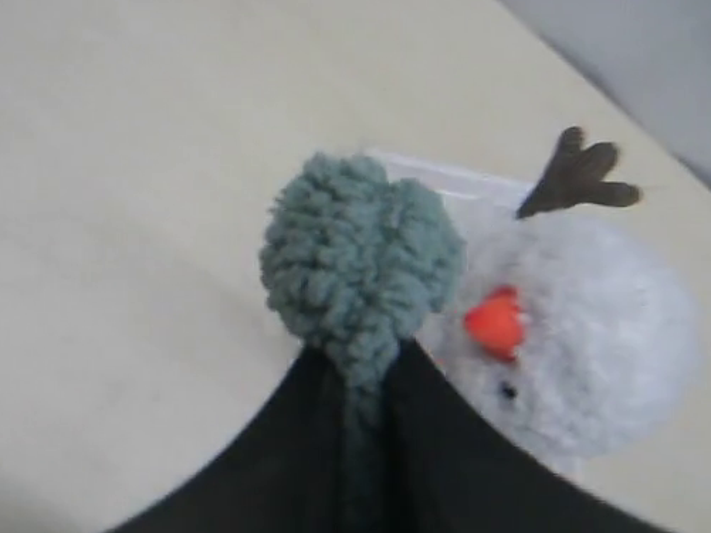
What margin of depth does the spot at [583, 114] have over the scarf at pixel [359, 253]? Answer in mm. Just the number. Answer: 472
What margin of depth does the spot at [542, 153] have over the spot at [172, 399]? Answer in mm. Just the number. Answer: 165
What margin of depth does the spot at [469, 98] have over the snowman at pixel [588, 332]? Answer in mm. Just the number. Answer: 252
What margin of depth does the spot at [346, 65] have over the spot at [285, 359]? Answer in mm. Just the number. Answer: 72
